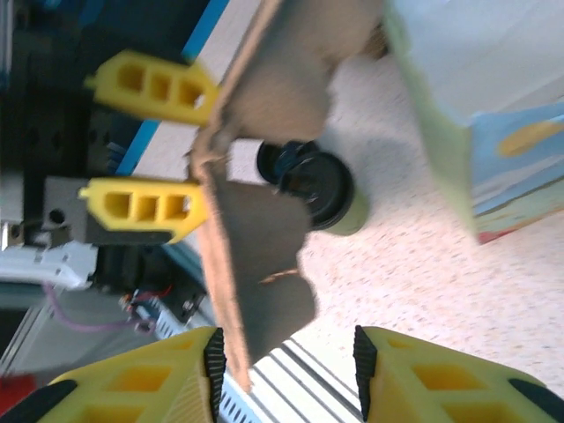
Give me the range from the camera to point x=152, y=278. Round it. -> 55 cm
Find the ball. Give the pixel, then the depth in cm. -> not in frame
